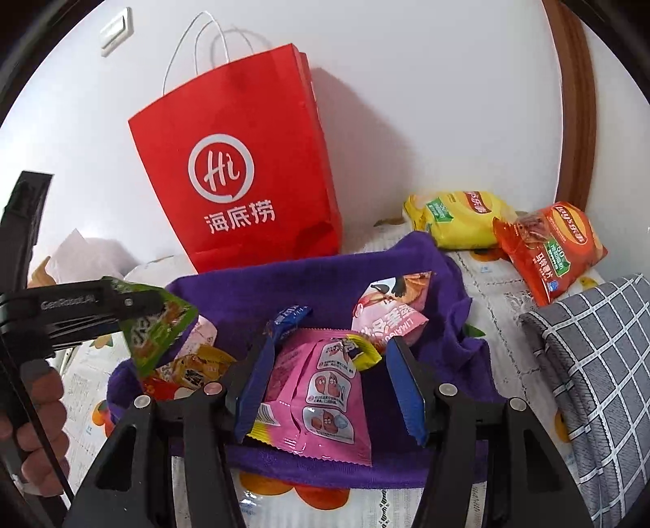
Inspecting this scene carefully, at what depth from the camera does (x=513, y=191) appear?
1.160 feet

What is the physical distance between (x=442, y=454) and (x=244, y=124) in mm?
287

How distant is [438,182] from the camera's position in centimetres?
36.0

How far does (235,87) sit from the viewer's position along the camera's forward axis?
0.613 ft

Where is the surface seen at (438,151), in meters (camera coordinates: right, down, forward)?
(0.170, -0.194, 0.329)

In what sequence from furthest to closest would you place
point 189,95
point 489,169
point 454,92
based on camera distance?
point 489,169 > point 454,92 > point 189,95

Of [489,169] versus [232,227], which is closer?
[232,227]

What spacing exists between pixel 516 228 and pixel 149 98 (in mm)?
575

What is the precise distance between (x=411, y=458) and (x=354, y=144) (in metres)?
0.371

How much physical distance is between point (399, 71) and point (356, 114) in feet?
0.314

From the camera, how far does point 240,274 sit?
29.0 cm

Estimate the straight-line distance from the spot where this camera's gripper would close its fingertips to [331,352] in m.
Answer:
0.019

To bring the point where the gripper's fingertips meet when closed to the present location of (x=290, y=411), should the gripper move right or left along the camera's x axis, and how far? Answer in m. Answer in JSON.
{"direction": "left", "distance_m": 0.023}

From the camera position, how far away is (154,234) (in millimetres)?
436

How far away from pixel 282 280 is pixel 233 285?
65mm

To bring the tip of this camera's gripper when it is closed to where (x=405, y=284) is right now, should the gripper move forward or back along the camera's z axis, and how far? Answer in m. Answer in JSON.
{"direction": "forward", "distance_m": 0.063}

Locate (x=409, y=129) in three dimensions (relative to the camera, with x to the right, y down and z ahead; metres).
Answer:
(0.118, -0.218, 0.311)

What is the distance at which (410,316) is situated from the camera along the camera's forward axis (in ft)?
0.528

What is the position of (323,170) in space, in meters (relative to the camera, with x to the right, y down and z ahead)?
(-0.006, -0.119, 0.265)

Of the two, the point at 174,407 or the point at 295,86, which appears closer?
the point at 174,407

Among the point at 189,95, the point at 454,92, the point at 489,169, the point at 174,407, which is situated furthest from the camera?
the point at 489,169

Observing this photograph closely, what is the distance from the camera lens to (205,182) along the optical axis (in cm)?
25.5

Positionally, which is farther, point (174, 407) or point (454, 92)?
point (454, 92)

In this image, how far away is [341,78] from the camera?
268 millimetres

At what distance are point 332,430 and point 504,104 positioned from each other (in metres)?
0.479

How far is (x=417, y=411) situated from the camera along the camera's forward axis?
0.071 metres

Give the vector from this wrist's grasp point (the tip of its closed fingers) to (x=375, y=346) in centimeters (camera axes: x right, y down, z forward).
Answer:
(2.9, 0.9, 2.8)
